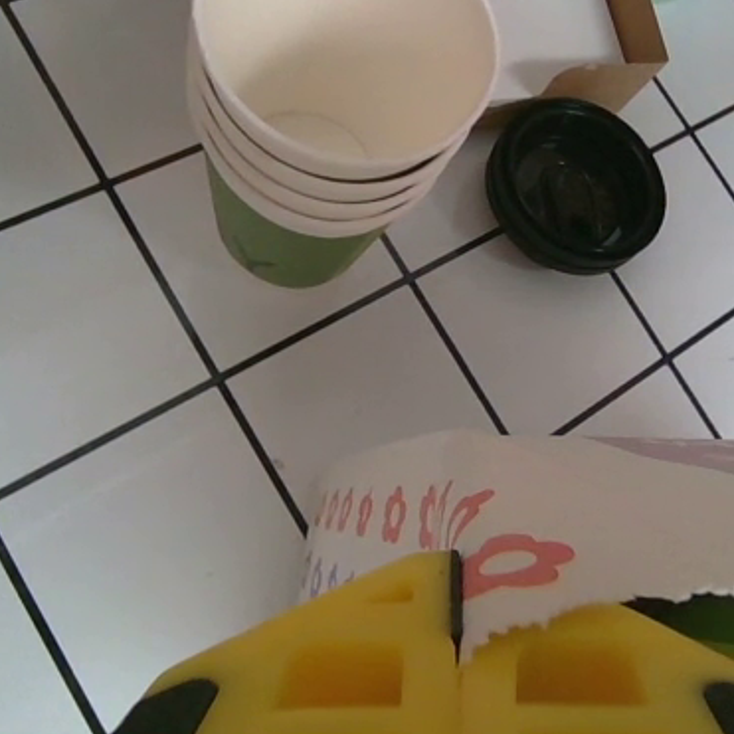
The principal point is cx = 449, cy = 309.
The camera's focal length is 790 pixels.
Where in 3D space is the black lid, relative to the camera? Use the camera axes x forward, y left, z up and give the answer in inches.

[15.7, -2.5, 2.6]

